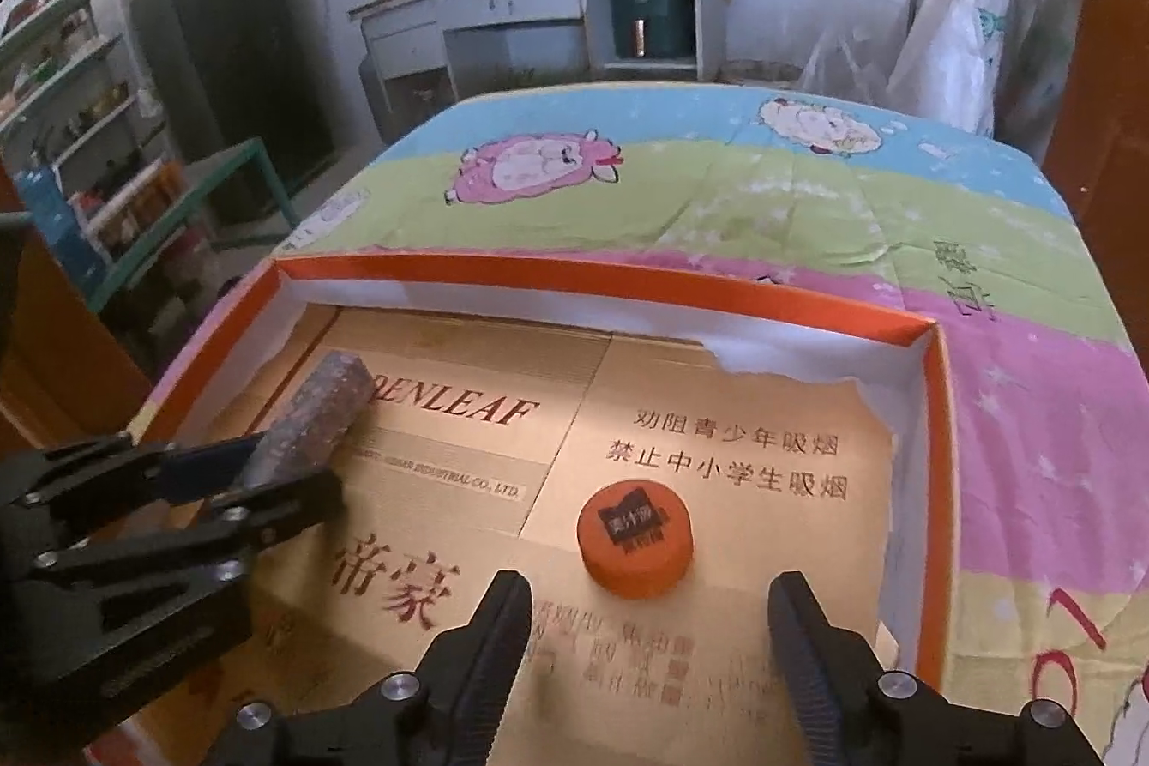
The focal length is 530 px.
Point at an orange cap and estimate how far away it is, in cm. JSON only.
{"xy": [632, 525], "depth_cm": 13.1}
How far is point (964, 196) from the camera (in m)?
0.258
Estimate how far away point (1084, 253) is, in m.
0.230
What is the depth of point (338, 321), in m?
0.218
